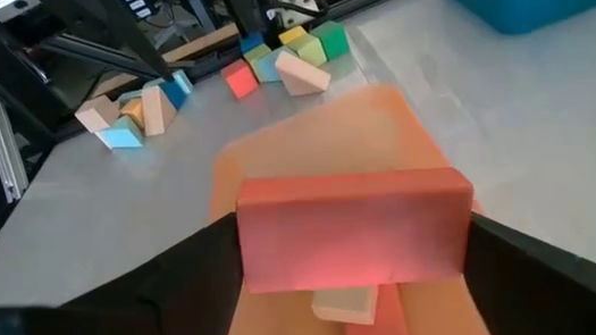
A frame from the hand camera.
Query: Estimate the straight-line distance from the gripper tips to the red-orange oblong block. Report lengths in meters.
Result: 0.015 metres
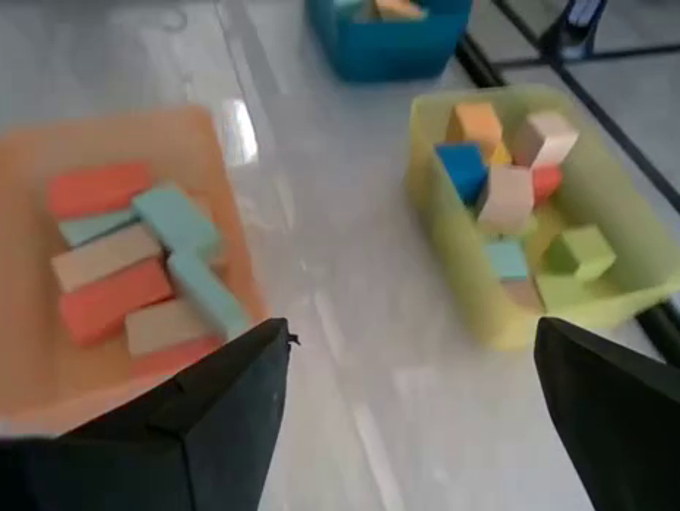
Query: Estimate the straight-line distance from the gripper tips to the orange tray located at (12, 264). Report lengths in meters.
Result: 0.246 metres
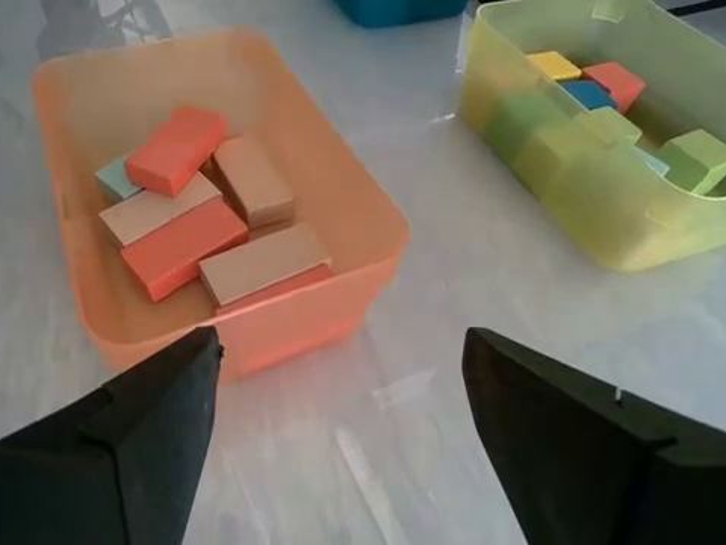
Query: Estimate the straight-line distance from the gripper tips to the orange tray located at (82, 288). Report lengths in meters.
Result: 0.107 metres
